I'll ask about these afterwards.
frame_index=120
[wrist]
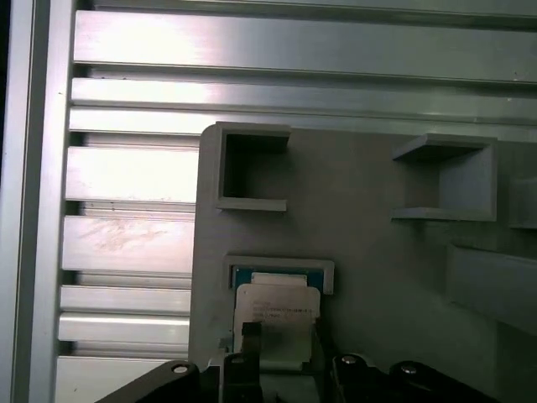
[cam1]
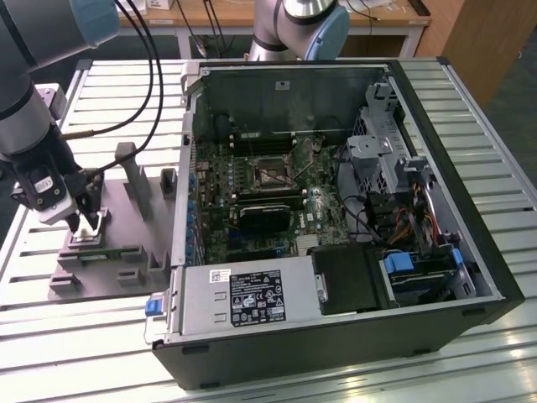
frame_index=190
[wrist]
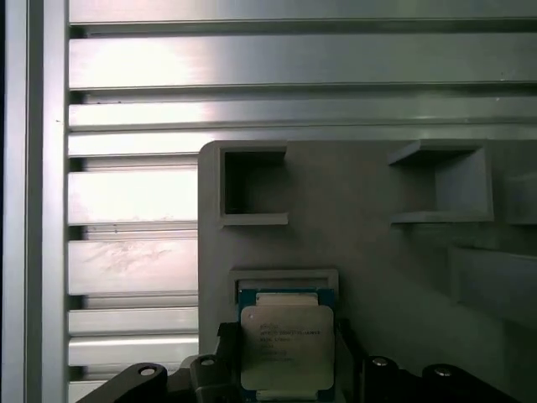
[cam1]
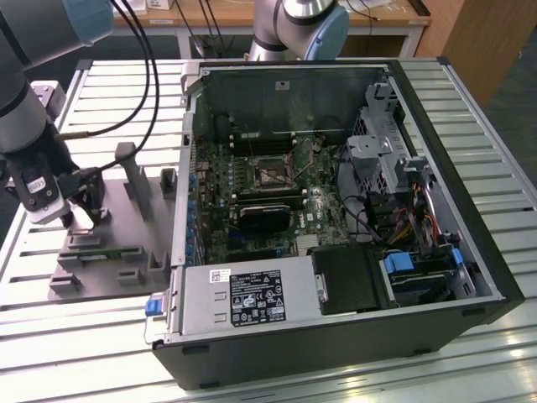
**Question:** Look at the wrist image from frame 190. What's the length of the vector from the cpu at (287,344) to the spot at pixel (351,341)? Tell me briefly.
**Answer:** ~0.031 m

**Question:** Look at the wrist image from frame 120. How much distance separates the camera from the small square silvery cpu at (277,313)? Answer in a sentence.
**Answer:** The small square silvery cpu at (277,313) sits about 0.164 m away.

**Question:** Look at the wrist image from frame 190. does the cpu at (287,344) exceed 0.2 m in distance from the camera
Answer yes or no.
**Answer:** No

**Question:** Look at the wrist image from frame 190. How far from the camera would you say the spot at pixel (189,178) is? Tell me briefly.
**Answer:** 0.194 m from the camera.

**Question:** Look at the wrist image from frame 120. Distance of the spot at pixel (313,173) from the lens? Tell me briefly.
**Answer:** Close to 0.185 m.

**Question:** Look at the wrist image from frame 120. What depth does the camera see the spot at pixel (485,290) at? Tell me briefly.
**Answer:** Somewhere near 0.156 m.

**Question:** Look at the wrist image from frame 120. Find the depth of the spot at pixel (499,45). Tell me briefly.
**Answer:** Estimated at 0.196 m.

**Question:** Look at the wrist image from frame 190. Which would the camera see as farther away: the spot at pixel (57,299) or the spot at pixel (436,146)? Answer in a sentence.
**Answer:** The more distant is the spot at pixel (57,299).

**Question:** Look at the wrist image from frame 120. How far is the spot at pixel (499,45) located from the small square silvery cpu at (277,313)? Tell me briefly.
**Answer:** Around 0.202 m, point to point.

